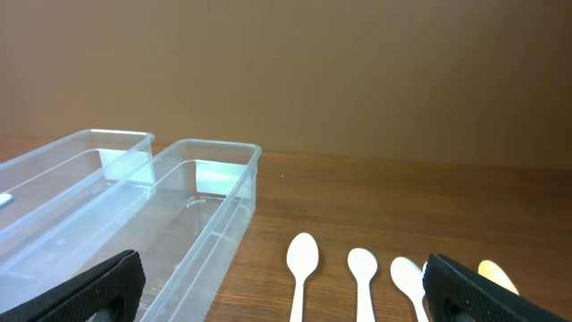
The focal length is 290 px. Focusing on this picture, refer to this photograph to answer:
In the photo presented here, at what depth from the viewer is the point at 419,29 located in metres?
0.507

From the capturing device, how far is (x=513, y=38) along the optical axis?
0.497 meters

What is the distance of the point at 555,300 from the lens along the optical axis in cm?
30.3

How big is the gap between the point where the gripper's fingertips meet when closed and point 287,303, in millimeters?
229

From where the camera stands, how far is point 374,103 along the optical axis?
575 millimetres

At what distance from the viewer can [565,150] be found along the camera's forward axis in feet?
1.871

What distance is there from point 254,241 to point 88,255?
201 mm

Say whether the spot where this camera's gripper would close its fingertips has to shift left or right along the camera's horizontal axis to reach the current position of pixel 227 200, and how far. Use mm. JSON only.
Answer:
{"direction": "left", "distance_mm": 56}

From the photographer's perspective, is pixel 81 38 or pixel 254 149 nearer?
pixel 254 149

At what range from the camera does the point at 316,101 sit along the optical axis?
0.588m

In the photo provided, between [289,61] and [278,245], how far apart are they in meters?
0.353

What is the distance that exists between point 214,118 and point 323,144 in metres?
0.246

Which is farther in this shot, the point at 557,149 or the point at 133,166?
the point at 557,149

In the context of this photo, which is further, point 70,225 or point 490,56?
point 490,56

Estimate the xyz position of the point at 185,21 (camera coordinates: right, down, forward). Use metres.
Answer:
(-0.186, -0.264, 0.547)

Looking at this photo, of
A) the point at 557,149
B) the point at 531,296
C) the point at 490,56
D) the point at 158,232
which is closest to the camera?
the point at 531,296

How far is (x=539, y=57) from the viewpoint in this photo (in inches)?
19.87

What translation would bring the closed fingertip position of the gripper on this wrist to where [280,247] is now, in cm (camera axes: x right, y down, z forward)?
(-0.4, 7.6, 27.5)

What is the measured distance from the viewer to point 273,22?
531mm

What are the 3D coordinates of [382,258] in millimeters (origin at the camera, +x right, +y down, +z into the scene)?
(122, 121, 356)

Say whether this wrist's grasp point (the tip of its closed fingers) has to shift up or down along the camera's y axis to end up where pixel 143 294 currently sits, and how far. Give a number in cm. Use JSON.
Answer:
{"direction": "down", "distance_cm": 10.7}

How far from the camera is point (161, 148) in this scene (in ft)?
2.133

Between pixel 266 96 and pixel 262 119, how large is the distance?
0.052 meters

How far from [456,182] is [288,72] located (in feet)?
1.236

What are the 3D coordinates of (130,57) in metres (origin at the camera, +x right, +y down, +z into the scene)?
(-0.315, -0.210, 0.591)

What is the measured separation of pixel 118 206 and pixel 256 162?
18.5 centimetres

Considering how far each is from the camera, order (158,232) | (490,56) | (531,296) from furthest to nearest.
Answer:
(490,56), (158,232), (531,296)
